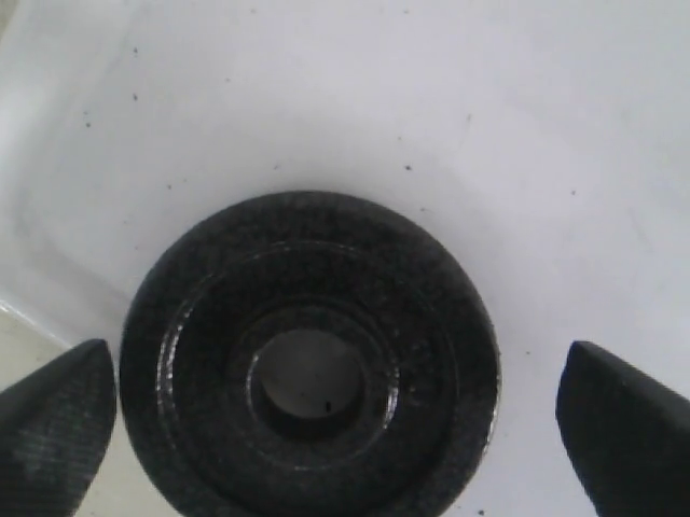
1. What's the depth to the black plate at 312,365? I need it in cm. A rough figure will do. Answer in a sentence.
The range from the camera to the black plate at 312,365 is 14 cm.
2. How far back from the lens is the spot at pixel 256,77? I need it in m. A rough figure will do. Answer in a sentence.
The depth of the spot at pixel 256,77 is 0.14 m.
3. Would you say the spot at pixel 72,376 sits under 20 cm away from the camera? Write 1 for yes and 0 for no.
1
